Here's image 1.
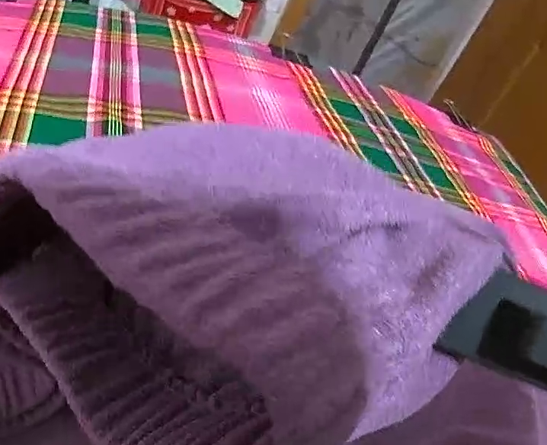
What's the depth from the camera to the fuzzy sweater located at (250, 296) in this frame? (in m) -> 0.079 m.
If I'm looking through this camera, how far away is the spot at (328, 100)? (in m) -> 0.468 m.
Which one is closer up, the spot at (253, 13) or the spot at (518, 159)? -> The spot at (253, 13).
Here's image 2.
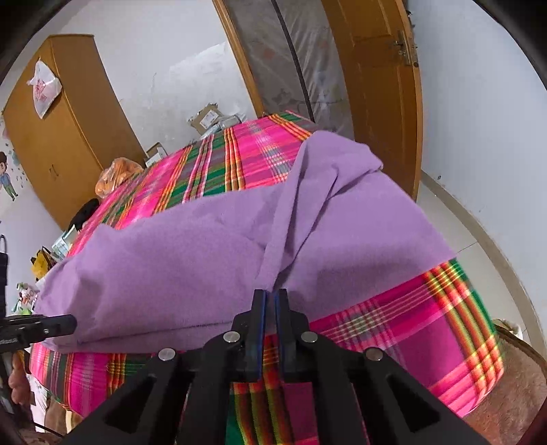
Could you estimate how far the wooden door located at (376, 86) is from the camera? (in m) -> 0.925 m.
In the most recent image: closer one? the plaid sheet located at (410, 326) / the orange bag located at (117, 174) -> The plaid sheet.
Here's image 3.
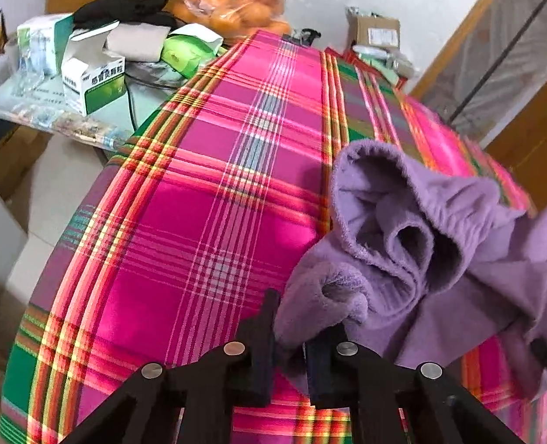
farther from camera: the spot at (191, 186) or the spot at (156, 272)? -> The spot at (191, 186).
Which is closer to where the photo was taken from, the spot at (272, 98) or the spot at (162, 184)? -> The spot at (162, 184).
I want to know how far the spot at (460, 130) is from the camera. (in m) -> 1.469 m.
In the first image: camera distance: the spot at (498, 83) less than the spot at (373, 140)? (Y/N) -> N.
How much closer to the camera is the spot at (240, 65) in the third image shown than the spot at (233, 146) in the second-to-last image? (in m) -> 0.157 m.
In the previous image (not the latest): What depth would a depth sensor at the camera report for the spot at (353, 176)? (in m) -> 0.205 m.
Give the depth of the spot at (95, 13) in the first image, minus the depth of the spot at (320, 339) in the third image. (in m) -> 0.342 m.
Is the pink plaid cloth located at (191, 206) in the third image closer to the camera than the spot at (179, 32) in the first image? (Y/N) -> Y.
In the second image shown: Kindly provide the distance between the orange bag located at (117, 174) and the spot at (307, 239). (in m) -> 1.072 m.
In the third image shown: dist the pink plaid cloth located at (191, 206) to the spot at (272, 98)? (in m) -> 0.158 m.
